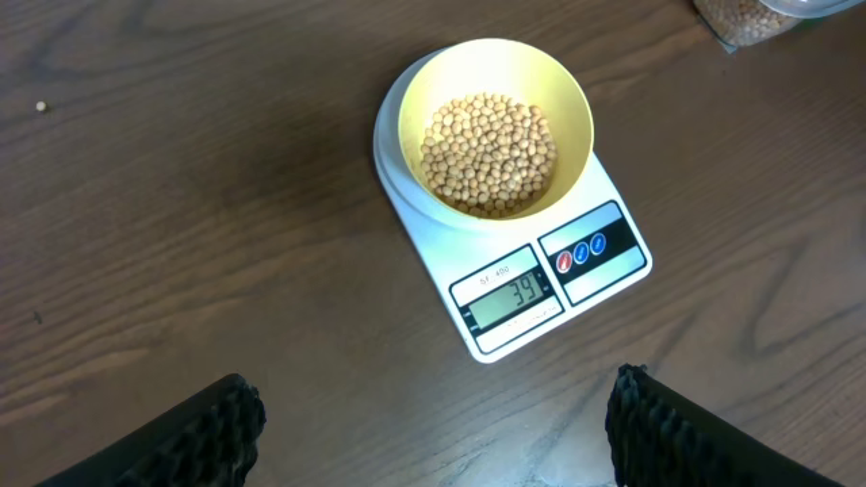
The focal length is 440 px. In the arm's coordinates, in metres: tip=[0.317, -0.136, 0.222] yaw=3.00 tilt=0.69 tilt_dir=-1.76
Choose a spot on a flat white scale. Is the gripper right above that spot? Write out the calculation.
Flat white scale: at (508, 294)
Going straight down, the gripper lands at: (420, 363)
Offset right in the image ≈ 0.061 m
Offset up in the image ≈ 0.049 m
Image right, in the arm's axes = (cos(yaw), sin(yaw)) = (cos(3.00), sin(3.00)) = (-0.990, 0.141)
Image up, in the arm's axes = (-sin(yaw), cos(yaw)) = (-0.141, -0.990)
Move = offset right · image right + offset up · image up = 0.061 · (-0.990, 0.141) + 0.049 · (-0.141, -0.990) = (-0.067, -0.040) m
New position = tip + move = (0.317, -0.136) + (-0.067, -0.040) = (0.250, -0.176) m
Distance to move = √((-0.067)² + (-0.040)²) = 0.078 m
Lined up (within 0.02 m)? 0.078 ≥ 0.02, so no
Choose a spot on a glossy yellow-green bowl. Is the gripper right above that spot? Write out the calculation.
Glossy yellow-green bowl: at (575, 110)
Going straight down, the gripper lands at: (420, 363)
Offset right in the image ≈ 0.095 m
Offset up in the image ≈ 0.159 m
Image right, in the arm's axes = (cos(yaw), sin(yaw)) = (cos(3.00), sin(3.00)) = (-0.990, 0.141)
Image up, in the arm's axes = (-sin(yaw), cos(yaw)) = (-0.141, -0.990)
Move = offset right · image right + offset up · image up = 0.095 · (-0.990, 0.141) + 0.159 · (-0.141, -0.990) = (-0.116, -0.144) m
New position = tip + move = (0.317, -0.136) + (-0.116, -0.144) = (0.201, -0.280) m
Distance to move = √((-0.116)² + (-0.144)²) = 0.185 m
Lined up (within 0.02 m)? 0.185 ≥ 0.02, so no
